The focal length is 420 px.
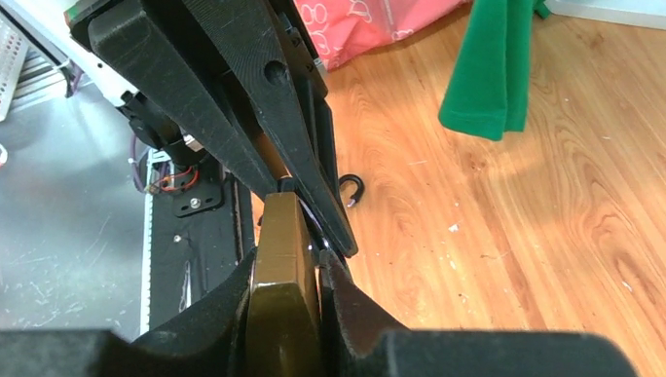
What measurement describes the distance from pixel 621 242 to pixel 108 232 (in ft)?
1.977

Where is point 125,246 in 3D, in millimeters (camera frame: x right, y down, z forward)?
(-276, 78, 541)

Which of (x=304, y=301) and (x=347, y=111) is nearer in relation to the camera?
(x=304, y=301)

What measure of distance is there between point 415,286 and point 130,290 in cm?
34.4

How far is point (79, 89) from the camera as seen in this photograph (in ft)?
2.450

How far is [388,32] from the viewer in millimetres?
559

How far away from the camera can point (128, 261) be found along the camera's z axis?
20.77 inches

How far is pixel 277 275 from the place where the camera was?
3.49 inches

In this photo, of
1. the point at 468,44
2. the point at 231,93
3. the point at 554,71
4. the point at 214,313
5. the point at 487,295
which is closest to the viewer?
the point at 214,313

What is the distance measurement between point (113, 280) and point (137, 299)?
5.2cm

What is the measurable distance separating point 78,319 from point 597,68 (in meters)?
0.697

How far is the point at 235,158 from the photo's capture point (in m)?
0.158

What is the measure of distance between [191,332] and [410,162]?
451 mm

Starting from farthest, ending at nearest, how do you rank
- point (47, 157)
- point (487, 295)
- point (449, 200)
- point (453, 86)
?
point (47, 157) → point (449, 200) → point (487, 295) → point (453, 86)

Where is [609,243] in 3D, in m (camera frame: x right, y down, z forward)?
(0.263, 0.052, 0.407)

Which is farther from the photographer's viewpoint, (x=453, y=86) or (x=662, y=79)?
(x=662, y=79)

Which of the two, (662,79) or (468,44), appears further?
(662,79)

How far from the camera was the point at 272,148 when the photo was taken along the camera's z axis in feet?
0.566

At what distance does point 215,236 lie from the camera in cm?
51.6

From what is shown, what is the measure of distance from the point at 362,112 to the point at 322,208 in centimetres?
41.2

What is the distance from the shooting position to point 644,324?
36.7cm

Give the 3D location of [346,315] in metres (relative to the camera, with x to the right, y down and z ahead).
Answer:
(0.003, 0.026, 0.086)

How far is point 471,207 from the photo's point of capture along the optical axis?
1.502 ft
